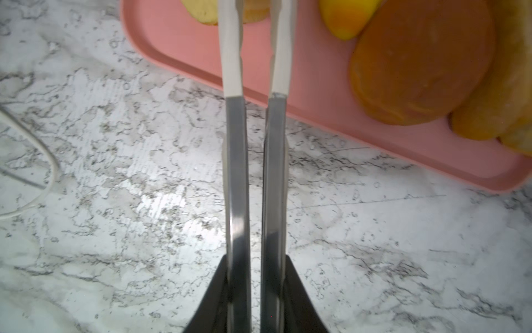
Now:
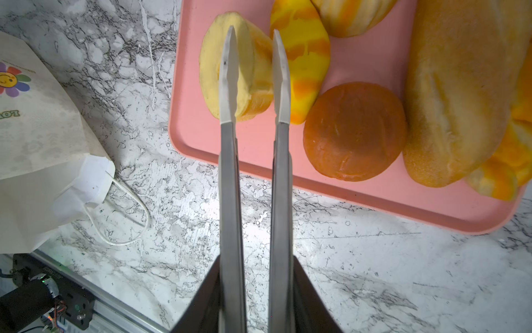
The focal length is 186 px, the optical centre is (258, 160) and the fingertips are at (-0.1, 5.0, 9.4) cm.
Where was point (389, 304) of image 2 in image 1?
[404, 275]
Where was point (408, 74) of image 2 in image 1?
out of view
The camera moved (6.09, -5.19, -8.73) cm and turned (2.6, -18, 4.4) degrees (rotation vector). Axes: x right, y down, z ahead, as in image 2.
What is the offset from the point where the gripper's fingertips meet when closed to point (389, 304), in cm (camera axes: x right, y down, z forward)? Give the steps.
Match in image 1: (404, 275)
Lens distortion: small
With the camera's turn undone = (404, 275) rotated by (-2.6, 18, -4.4) degrees = (561, 321)
Parallax in x = 561 - 389 = 172 px
Pixels from centre = 561 - 258 = 303 px
Depth = (focal length * move right - pixels from centre * move ahead) / parallax = (186 * 6.09 - 303 * (-8.73)) / 172 = (1132.74 - (-2645.19)) / 172 = 3777.93 / 172 = 22.0 cm
Right of the camera: about 15.6 cm
Down from the camera: about 15.9 cm
From the fingertips = (right, down, depth) - fingertips = (15.6, 15.9, 22.0) - (-0.1, 5.0, 9.4) = (15.7, 10.9, 12.6) cm
Is that point where the fingertips would close? no
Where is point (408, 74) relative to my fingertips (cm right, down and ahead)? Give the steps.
Match in image 1: out of view, so can't triangulate
Estimated depth: about 16.8 cm
Right of the camera: about 13.7 cm
Down from the camera: about -7.3 cm
From the fingertips = (right, down, depth) - fingertips = (13.7, -7.3, 16.8) - (-0.1, 5.0, 9.4) = (13.8, -12.3, 7.4) cm
Is that point where the fingertips would close? no
